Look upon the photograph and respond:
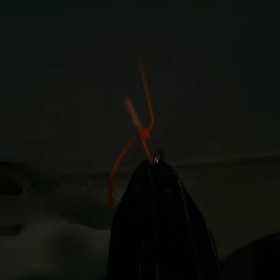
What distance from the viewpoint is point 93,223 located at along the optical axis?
2.042 ft

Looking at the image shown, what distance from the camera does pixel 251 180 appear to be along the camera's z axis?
79.6cm

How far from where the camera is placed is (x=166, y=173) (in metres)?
0.09

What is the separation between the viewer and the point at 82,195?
2.069ft

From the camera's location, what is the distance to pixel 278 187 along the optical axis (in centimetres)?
80.1

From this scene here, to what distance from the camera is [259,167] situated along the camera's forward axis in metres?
0.81

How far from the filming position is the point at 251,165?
0.81 m
